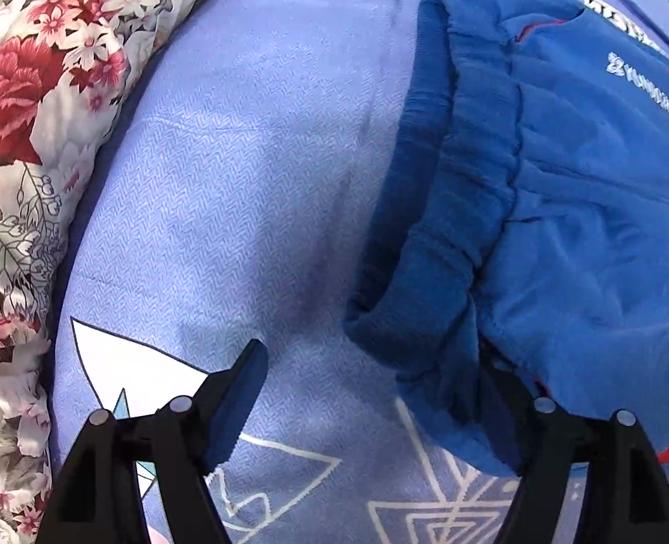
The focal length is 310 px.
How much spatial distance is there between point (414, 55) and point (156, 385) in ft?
0.69

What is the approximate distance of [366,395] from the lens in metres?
0.13

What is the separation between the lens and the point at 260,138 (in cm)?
13.0

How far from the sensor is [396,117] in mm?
131

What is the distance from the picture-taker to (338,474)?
12.1 centimetres

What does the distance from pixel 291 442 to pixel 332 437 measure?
0.73 inches

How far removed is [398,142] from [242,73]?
87 millimetres

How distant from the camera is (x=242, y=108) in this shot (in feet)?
0.43

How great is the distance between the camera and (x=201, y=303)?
0.413 ft

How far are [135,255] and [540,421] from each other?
0.557 feet

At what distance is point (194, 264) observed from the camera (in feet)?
0.41

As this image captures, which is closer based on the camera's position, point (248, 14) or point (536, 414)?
point (536, 414)

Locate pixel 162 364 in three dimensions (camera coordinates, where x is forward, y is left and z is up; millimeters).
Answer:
(125, 81, -43)

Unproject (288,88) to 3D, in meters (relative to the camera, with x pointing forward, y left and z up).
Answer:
(0.130, 0.024, 0.087)

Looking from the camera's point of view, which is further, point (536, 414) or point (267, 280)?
point (267, 280)

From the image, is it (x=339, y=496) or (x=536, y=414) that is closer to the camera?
(x=536, y=414)

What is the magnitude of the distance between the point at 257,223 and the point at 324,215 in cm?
2.8

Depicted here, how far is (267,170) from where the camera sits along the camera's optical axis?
12.9cm

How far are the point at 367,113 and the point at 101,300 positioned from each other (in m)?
0.16

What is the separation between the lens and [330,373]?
0.13m

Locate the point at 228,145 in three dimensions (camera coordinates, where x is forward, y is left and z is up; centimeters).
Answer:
(13.0, 5.0, 5.7)
